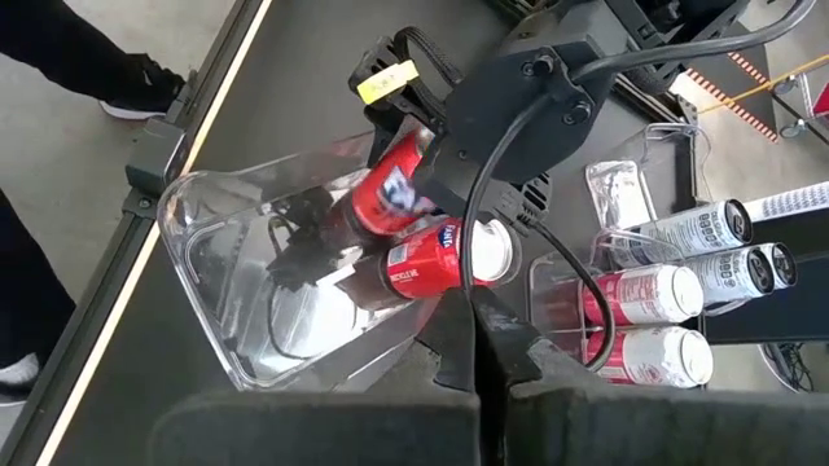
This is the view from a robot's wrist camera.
Of the two ends of the x-interval covering the red soda can at <381, 207> and the white soda can at <709, 228>, which, left or right, is set by the white soda can at <709, 228>? -> Right.
If things can only be pushed rightward in the camera's view, which of the white soda can at <709, 228> or the red soda can at <381, 207> should be pushed to widen the gap between them? -> The white soda can.
